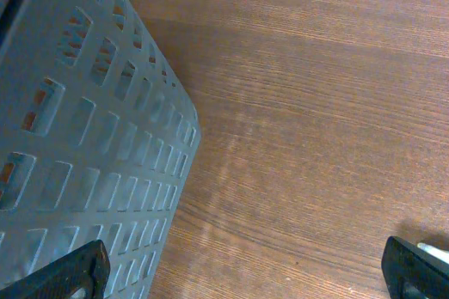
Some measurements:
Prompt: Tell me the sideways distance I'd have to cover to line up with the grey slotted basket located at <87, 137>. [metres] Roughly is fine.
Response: Something like 0.09 metres left.

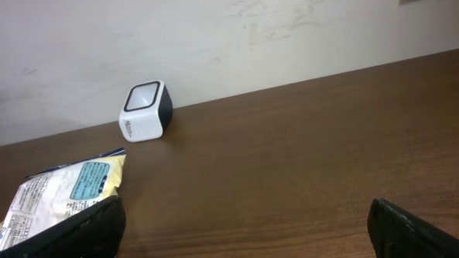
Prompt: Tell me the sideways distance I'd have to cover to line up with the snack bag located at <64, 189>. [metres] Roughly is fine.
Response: Something like 0.24 metres left.

